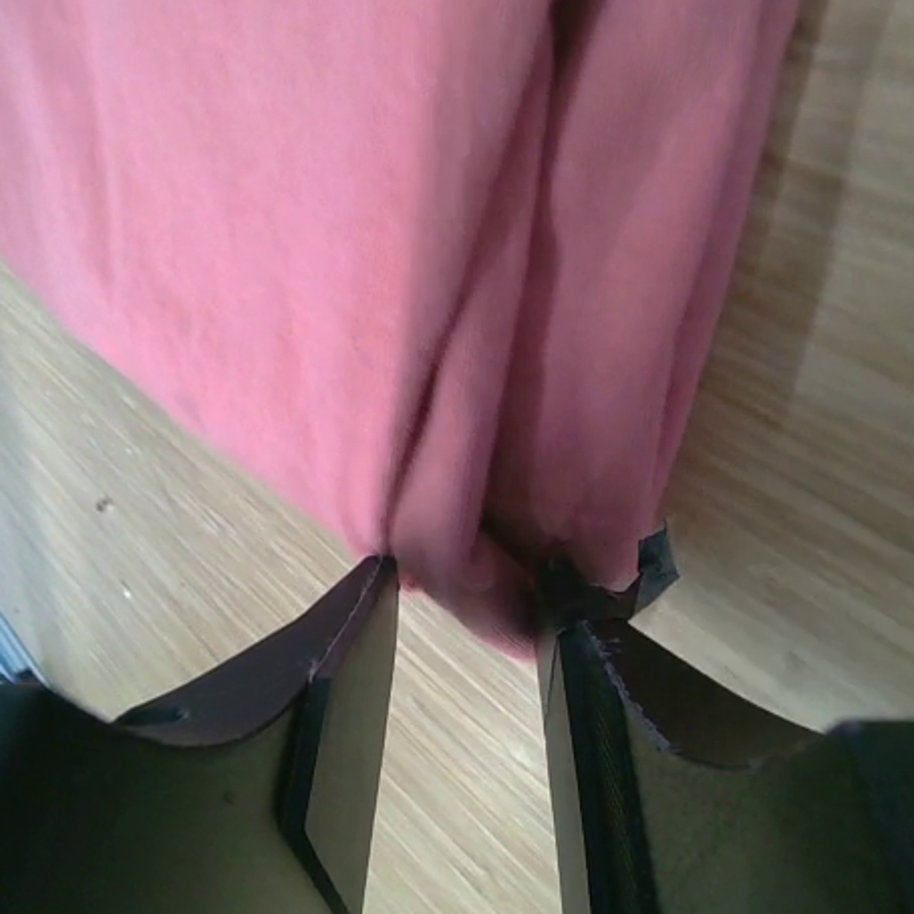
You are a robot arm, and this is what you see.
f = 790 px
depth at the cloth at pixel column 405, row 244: 11.9 cm
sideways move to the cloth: 0.8 cm left
